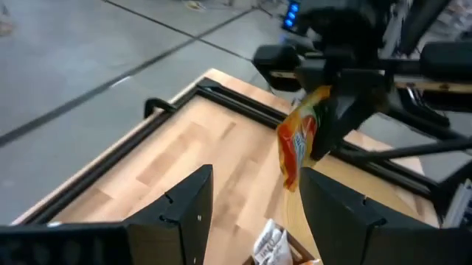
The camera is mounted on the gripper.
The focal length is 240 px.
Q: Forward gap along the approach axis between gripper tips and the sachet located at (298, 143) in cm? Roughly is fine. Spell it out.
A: Six centimetres.
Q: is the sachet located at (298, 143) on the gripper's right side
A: Yes.
